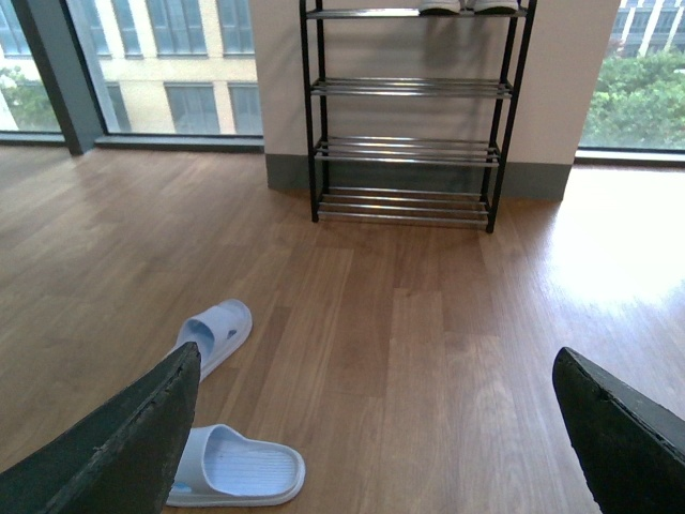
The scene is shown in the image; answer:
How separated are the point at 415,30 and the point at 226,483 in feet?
3.600

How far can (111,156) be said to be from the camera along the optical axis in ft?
5.461

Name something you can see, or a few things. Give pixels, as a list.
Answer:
- rack (407, 150)

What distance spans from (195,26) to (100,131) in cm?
59.7

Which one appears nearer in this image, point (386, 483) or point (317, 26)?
point (386, 483)

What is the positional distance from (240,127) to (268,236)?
82.9cm

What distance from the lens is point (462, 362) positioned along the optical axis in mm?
747

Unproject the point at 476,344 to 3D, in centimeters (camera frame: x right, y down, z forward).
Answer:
(24.7, 15.1, 78.2)

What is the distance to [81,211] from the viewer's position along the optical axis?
1271 mm

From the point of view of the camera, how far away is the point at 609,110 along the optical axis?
1523 mm

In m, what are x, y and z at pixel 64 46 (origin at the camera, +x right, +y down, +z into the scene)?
(-1.033, -0.801, 1.569)

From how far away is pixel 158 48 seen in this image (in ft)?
5.401

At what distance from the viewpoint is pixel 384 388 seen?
710mm

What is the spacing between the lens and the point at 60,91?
158.3 centimetres

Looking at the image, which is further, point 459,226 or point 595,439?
point 459,226

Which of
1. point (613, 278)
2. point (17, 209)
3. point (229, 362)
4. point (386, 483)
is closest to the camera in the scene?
point (386, 483)

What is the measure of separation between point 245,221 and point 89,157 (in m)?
0.903

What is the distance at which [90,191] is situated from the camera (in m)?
1.391
